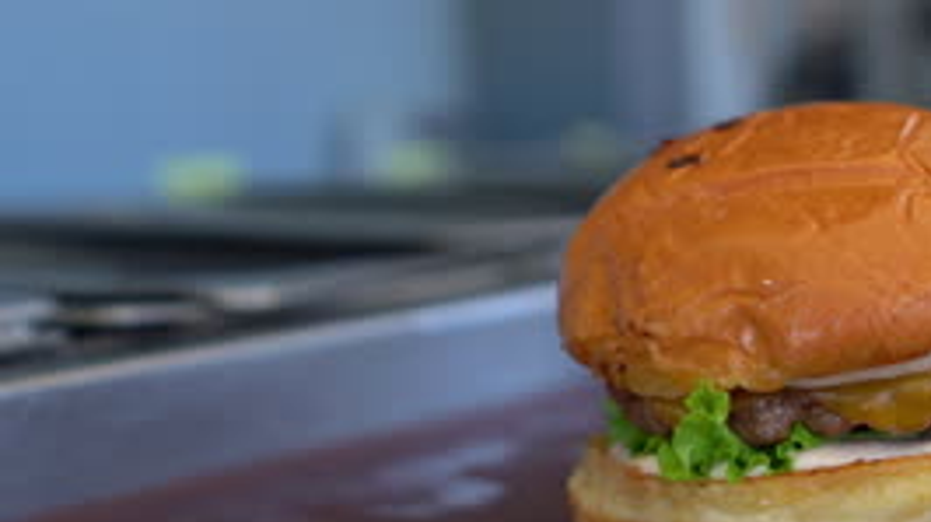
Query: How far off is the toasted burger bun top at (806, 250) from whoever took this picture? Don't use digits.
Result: sixty centimetres
